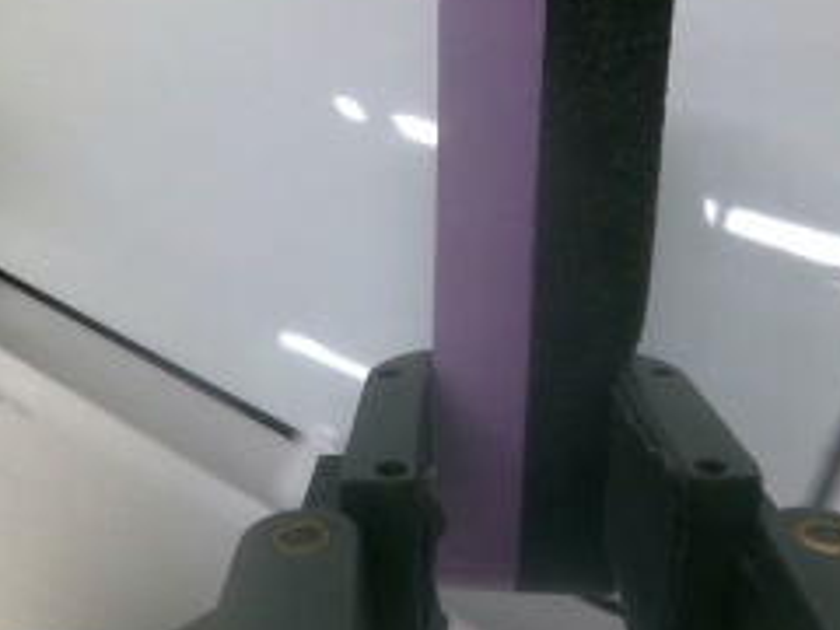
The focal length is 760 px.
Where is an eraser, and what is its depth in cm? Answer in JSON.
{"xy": [551, 281], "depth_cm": 11.4}
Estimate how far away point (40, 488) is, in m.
0.206
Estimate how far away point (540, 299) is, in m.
0.115
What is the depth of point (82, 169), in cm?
22.2
